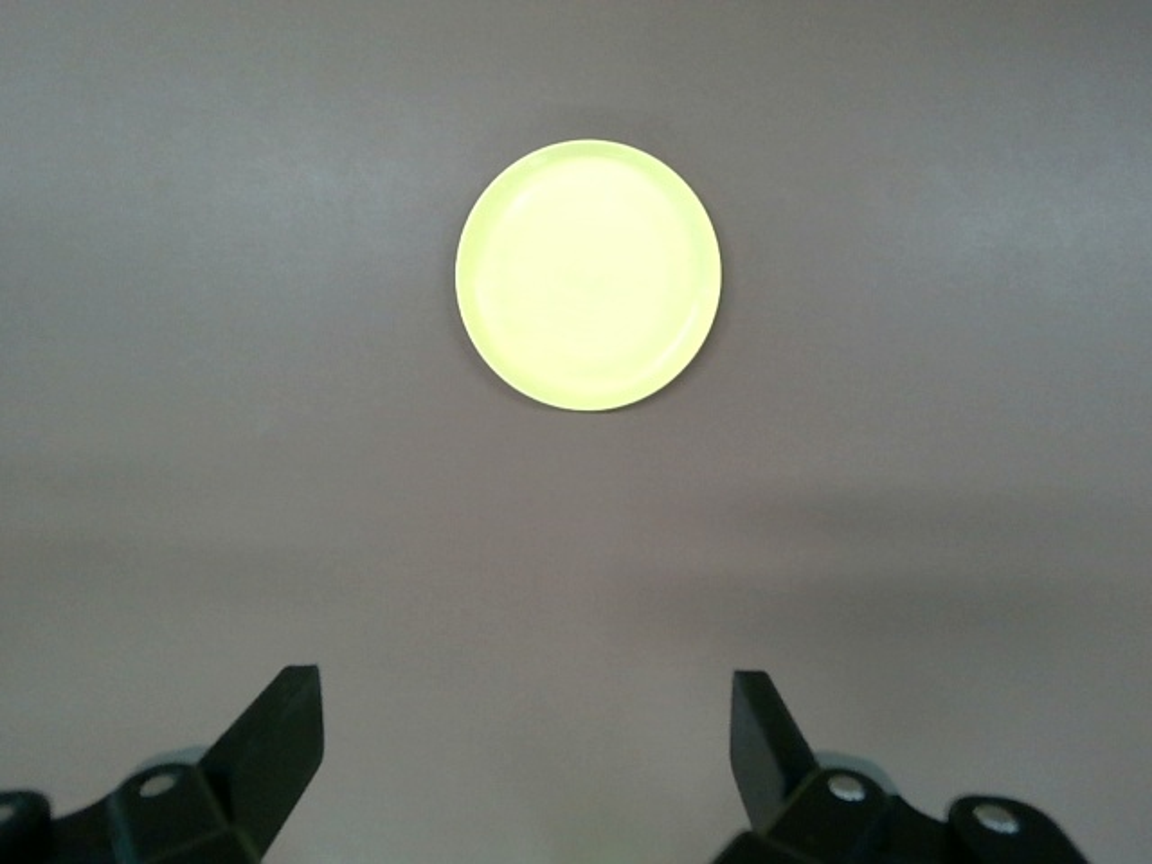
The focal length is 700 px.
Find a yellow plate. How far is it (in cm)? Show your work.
Location: (585, 274)
Opposite edges: (588, 141), (588, 411)
Apparent size = 411 - 141 = 270 px
Actual size ~ 18.6 cm
Distance = focal length * actual size / apparent size = 700 * 18.6 / 270 = 48.2 cm
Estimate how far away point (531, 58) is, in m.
0.479
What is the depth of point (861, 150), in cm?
47.9
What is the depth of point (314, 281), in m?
0.508
